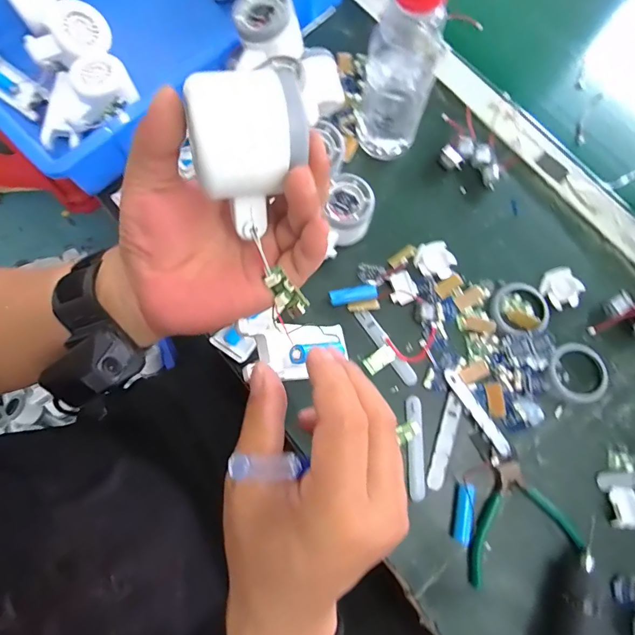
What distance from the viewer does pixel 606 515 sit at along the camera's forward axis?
40.2 cm

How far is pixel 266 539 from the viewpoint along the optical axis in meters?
0.19

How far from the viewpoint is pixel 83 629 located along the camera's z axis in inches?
9.42

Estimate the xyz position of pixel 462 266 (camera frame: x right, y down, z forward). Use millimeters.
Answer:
(165, -58, 480)

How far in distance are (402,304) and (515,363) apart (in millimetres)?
128

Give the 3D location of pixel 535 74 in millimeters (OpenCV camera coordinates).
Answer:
(375, -417, 728)

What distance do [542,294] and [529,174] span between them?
14.6 cm

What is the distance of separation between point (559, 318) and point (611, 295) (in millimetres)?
61

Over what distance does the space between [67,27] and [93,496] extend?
477mm

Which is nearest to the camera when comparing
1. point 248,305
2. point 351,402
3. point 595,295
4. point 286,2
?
point 351,402

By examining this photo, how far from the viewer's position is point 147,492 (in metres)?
0.40

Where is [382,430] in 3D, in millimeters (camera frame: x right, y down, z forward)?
(31, 54, 202)

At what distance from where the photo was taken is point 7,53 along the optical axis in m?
0.51

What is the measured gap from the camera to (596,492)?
0.41 meters

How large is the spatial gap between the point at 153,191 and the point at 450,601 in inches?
16.30

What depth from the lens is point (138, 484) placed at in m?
0.40

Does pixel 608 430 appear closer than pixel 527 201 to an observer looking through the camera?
Yes

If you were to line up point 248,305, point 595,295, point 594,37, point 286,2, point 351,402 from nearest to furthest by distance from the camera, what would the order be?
point 351,402
point 248,305
point 286,2
point 595,295
point 594,37

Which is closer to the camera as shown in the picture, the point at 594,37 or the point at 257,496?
the point at 257,496

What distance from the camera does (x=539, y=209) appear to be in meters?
0.48

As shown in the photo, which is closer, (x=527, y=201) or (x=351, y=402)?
(x=351, y=402)

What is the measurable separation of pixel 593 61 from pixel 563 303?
0.52 metres

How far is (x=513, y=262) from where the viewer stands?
0.47 m
